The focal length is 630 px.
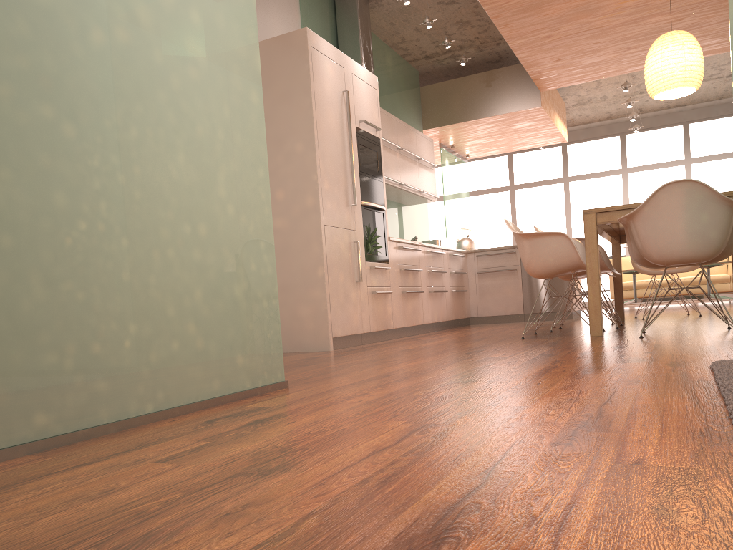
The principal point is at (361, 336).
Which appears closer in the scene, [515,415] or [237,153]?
[515,415]

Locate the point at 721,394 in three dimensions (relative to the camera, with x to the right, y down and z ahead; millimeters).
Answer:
(910, 148, 1600)

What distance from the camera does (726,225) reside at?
11.5 feet

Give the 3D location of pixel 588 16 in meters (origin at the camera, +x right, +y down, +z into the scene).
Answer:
(2.06, -2.91, 5.76)

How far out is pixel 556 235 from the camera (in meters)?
4.18

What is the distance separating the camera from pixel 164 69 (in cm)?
193

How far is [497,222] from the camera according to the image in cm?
1253

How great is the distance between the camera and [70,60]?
1.62 meters

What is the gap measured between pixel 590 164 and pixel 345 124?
823cm

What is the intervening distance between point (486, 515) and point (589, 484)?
0.20 meters

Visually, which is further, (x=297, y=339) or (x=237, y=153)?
(x=297, y=339)

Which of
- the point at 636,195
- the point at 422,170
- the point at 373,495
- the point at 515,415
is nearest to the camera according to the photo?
the point at 373,495

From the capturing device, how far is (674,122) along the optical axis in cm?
1101

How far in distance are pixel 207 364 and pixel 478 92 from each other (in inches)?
282

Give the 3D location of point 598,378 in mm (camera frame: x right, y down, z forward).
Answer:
(776, 138, 2070)

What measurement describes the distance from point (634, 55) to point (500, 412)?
6.66 metres

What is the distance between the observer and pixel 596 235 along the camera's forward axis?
400 cm

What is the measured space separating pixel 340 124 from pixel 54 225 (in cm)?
357

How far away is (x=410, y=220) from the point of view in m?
7.93

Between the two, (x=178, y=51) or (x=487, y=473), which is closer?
(x=487, y=473)

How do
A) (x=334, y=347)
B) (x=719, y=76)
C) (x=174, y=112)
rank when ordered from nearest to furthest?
(x=174, y=112) → (x=334, y=347) → (x=719, y=76)

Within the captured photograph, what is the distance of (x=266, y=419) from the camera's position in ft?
5.66

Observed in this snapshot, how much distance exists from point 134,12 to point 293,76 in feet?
9.24
